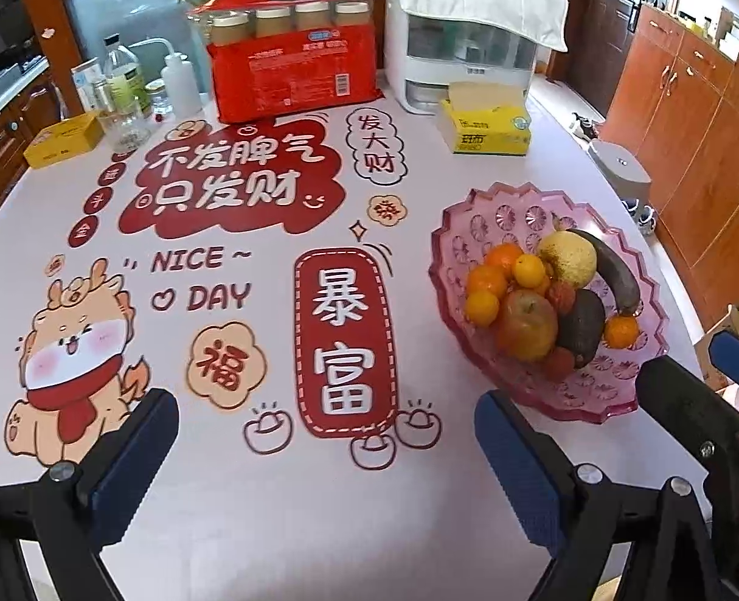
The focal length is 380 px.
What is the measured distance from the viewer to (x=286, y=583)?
234 millimetres

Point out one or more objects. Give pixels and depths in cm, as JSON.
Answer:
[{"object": "avocado", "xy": [583, 328], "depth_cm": 32.3}, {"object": "yellow tissue box", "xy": [489, 127], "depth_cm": 50.7}, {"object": "yellow tin", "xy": [63, 139], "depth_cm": 50.0}, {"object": "pink scalloped bowl", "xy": [537, 206], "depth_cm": 40.7}, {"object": "yellow pear", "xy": [568, 258], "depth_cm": 34.1}, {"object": "dark banana", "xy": [614, 270], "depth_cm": 34.0}]

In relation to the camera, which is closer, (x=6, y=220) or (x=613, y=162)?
(x=6, y=220)

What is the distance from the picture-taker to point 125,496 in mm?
68

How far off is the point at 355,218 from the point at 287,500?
1.063 feet

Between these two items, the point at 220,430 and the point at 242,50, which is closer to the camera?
the point at 220,430

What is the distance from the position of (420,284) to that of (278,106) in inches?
16.00

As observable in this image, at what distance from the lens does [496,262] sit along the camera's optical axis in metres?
0.363

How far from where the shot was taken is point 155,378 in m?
0.321

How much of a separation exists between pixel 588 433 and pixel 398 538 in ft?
0.699

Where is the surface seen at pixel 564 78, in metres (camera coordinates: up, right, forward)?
(1.919, 1.814, 2.572)

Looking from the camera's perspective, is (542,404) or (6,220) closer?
(542,404)

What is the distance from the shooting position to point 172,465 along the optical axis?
0.278 metres

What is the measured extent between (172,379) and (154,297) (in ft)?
0.352

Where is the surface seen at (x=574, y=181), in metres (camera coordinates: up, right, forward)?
(0.190, 0.345, 0.531)

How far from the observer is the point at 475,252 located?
1.278 feet

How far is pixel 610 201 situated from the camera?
0.514m

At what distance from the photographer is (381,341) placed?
1.191 feet
